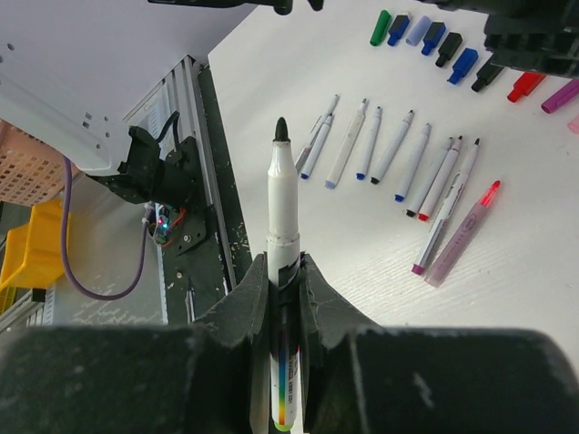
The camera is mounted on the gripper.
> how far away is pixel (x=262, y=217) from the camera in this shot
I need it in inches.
17.8 in
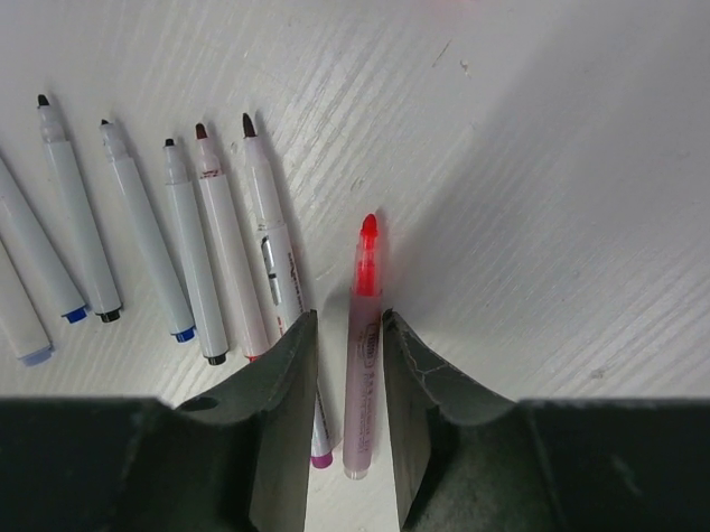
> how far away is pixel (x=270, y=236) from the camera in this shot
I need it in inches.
5.8 in
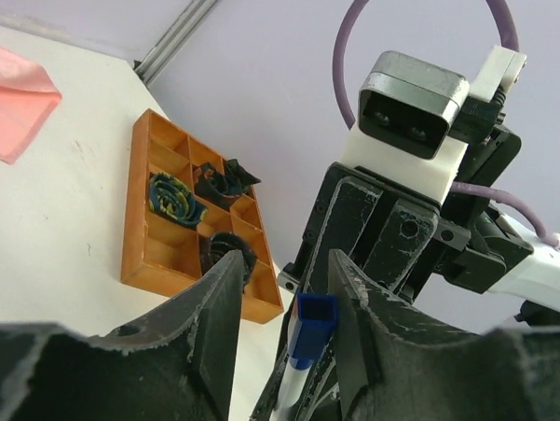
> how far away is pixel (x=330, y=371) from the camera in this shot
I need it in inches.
6.9 in
